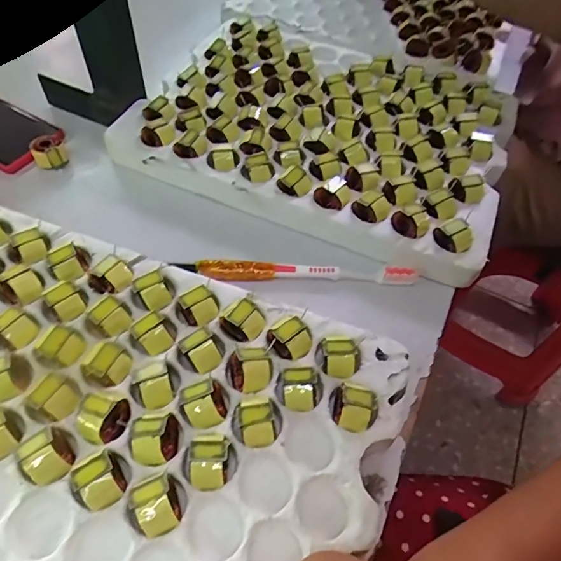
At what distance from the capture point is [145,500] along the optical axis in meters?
0.252

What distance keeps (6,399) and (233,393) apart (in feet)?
0.486

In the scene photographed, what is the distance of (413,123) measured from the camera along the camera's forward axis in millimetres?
470

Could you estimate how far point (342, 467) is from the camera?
0.282 m

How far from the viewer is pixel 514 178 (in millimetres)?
656

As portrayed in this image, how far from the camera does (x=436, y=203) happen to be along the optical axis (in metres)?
0.412

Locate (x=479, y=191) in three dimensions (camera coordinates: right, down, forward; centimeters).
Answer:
(18.7, -8.3, 41.8)

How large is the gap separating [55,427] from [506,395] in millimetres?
1060

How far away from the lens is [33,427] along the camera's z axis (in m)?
0.287

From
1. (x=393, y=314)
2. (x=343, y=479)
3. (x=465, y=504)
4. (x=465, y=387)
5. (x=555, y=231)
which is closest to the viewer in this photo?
(x=343, y=479)

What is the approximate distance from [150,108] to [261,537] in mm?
402

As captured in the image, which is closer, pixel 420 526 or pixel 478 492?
pixel 420 526

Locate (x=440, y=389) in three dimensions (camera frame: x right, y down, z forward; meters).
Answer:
(0.396, 0.270, 1.099)

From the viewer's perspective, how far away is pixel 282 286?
391 mm

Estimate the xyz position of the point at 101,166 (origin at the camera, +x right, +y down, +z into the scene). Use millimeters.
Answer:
(-186, -119, 461)

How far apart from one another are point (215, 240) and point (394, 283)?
0.580 ft

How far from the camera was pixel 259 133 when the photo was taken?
1.441 ft

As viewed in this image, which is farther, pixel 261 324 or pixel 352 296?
pixel 352 296

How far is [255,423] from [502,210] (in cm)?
58.6

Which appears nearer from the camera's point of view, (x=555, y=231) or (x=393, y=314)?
(x=393, y=314)

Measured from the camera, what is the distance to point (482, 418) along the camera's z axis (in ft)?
3.454

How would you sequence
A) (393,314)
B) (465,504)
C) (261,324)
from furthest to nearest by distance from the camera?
(465,504) → (393,314) → (261,324)

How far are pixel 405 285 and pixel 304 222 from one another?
0.355 feet
